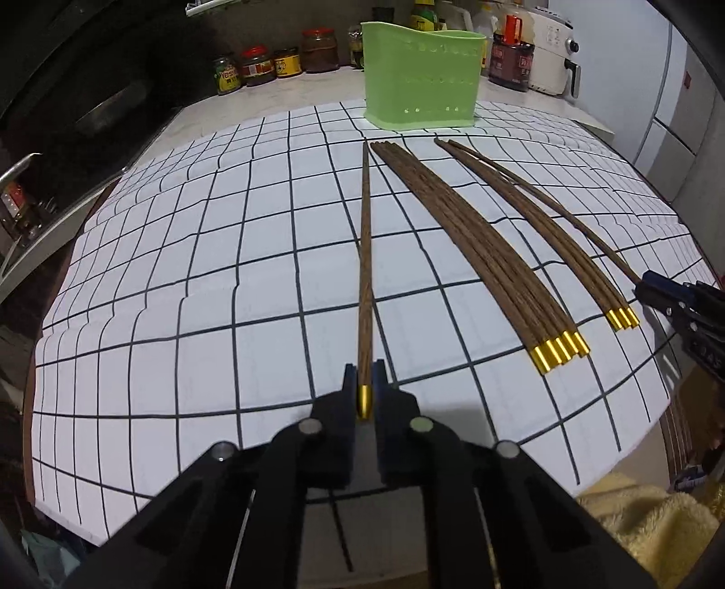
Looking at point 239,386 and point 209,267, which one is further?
point 209,267

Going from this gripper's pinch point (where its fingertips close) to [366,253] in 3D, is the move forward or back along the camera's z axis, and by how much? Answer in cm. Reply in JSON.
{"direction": "forward", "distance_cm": 3.9}

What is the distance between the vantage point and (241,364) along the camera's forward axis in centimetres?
13.4

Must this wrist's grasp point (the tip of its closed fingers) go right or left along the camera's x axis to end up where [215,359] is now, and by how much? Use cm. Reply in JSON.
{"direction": "left", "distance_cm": 7.9}

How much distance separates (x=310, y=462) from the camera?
0.219ft

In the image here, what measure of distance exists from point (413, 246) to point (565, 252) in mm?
119

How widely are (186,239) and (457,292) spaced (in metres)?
0.20

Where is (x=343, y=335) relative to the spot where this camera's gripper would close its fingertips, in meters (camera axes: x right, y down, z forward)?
(-0.009, -0.019, 0.011)

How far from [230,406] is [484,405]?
0.410 feet

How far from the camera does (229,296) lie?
15.6cm

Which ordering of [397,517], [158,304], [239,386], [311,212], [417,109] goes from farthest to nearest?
[417,109] > [311,212] > [158,304] > [239,386] > [397,517]

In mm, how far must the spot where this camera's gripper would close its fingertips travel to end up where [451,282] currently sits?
77

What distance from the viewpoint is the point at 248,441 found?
0.11 m

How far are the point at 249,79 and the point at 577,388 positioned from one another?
85.0 centimetres

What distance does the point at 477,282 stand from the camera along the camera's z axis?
0.515 ft

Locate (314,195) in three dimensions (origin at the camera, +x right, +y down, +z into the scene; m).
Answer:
(-0.037, -0.088, 0.208)

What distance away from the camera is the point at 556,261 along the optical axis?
164 mm

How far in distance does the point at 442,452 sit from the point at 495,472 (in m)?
0.02

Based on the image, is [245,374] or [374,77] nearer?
[245,374]

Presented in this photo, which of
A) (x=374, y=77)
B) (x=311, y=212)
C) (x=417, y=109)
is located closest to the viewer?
(x=311, y=212)

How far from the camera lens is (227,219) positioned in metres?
0.20

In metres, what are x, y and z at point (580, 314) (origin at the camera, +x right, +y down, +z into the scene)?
(0.142, 0.006, 0.140)

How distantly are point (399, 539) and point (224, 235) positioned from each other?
8.57 inches

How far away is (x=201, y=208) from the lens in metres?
0.21

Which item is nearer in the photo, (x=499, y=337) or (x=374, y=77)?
(x=499, y=337)

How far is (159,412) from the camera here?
0.388 ft

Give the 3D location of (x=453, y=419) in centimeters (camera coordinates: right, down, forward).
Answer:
(4.3, 5.3, 11.8)
